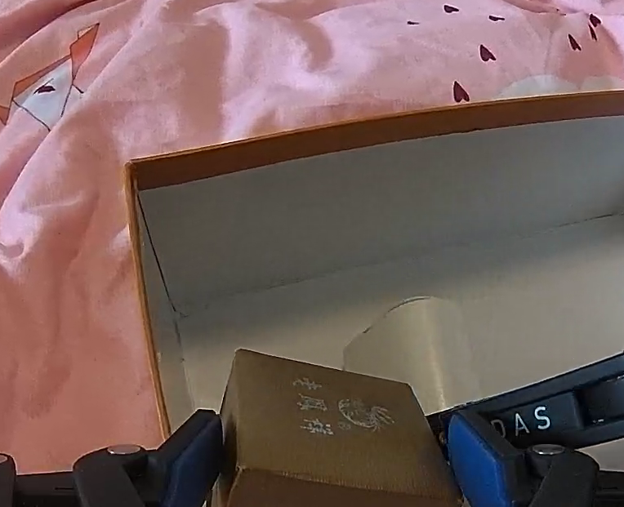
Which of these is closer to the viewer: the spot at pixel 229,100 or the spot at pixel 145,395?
the spot at pixel 145,395
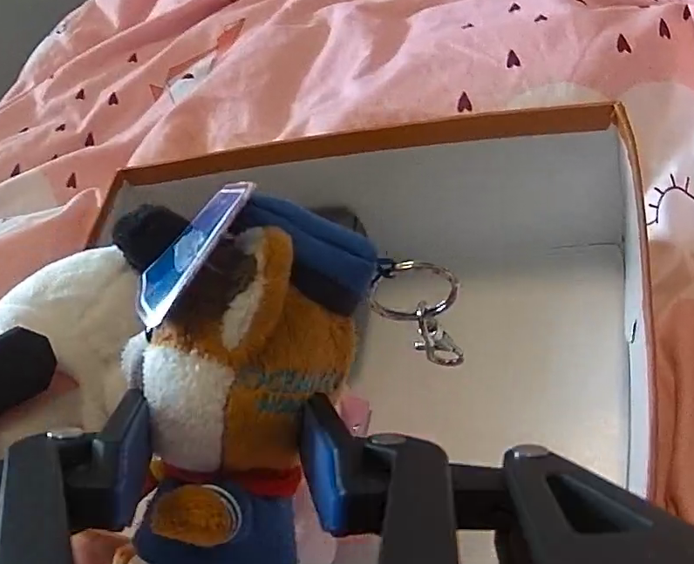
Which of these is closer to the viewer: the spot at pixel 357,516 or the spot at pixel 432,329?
the spot at pixel 357,516
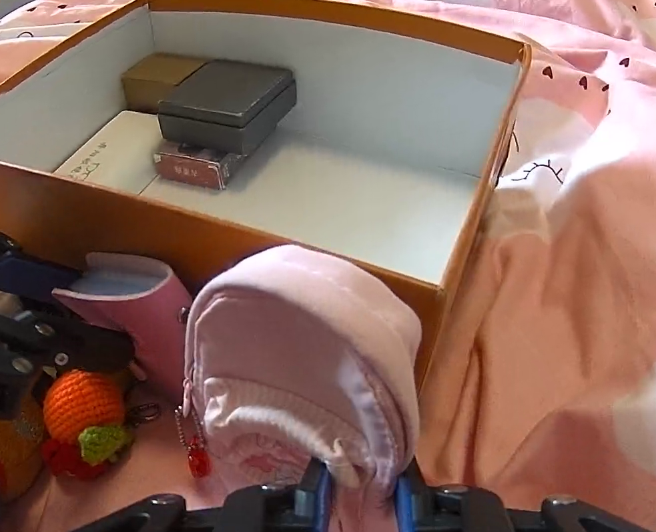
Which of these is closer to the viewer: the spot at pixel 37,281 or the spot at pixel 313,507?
the spot at pixel 313,507
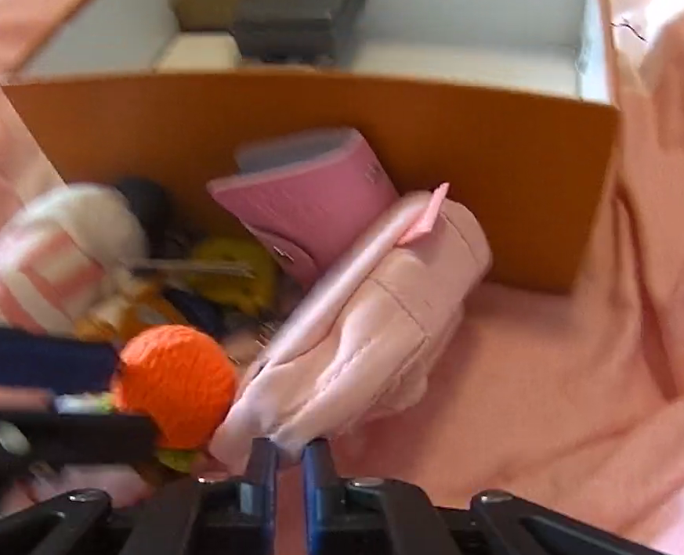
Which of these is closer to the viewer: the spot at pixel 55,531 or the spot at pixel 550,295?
the spot at pixel 55,531
